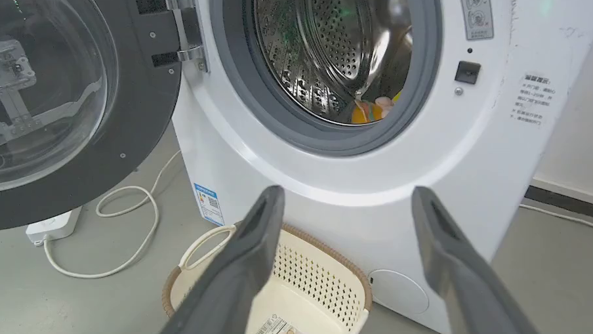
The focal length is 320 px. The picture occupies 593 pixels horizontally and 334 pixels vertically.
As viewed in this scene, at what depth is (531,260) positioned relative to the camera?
672mm

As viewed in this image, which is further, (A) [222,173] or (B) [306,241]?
(A) [222,173]

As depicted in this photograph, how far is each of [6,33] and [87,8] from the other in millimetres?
88

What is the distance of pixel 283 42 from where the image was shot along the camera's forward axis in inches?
30.48

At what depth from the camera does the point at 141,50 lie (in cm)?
48.4

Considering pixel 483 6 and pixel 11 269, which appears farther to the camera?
pixel 11 269

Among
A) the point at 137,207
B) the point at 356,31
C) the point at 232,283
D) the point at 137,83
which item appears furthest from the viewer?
the point at 137,207

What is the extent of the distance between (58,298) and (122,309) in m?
0.147

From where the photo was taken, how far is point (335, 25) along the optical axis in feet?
2.575

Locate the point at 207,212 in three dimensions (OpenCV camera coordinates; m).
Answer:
(-0.206, 0.108, 0.784)

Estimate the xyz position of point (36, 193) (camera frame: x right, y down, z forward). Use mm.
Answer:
(-366, 37, 489)

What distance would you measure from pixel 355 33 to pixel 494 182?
54.5 centimetres

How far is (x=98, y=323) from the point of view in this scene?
63.8 centimetres

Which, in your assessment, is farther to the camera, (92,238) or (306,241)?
(92,238)

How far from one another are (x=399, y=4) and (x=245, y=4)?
1.145ft

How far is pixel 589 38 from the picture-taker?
23.4 cm

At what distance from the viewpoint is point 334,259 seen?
0.548 m

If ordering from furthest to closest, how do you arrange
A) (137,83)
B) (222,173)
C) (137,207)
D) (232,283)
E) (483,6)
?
(137,207), (222,173), (137,83), (483,6), (232,283)

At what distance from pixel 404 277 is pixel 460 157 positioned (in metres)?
0.250

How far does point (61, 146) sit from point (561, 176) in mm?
1040

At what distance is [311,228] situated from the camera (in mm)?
584

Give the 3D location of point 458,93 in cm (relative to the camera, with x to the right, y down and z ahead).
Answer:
(17.9, -8.2, 33.7)

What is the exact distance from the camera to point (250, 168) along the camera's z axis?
1.961 feet
